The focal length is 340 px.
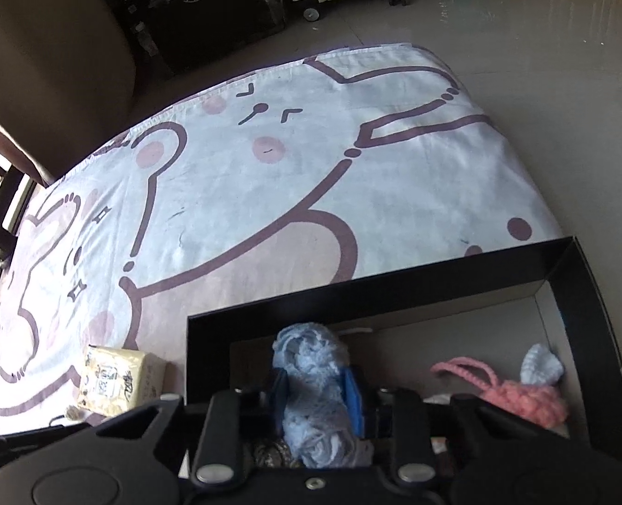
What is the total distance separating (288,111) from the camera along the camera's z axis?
1.137 ft

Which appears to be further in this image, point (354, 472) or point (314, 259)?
point (314, 259)

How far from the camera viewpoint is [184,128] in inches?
15.41

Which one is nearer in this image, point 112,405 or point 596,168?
point 112,405

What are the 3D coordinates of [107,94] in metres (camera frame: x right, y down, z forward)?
(-0.576, -0.468, 0.785)

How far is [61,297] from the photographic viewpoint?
318 millimetres

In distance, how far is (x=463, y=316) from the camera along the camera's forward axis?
18.9 centimetres

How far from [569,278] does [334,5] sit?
44.86 inches

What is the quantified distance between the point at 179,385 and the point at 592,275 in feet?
0.855

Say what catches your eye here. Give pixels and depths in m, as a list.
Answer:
- open black box [358,293]: 0.160 m
- tiled floor [566,86]: 0.512 m

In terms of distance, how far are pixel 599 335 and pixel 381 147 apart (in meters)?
0.223

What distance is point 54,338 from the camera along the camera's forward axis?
0.291 metres

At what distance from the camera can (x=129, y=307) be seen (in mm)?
272

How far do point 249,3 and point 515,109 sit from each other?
76.6 centimetres

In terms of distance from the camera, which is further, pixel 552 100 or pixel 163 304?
pixel 552 100

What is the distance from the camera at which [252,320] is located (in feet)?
0.560

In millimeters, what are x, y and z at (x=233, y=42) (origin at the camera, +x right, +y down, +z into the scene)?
(-232, -643, 883)

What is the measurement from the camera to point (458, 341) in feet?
0.601
